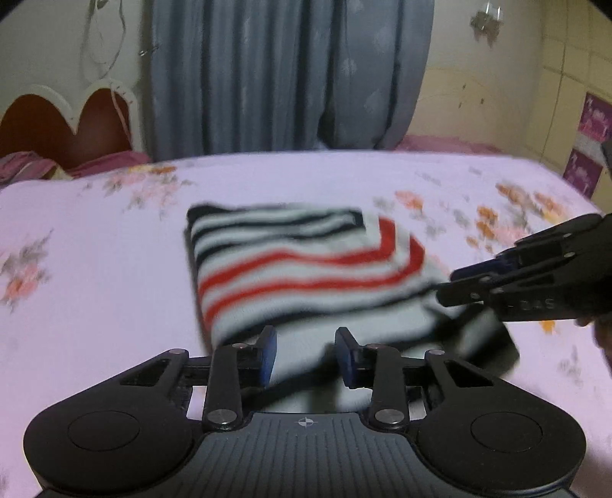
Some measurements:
Point to a pink flowered bed sheet.
95,287
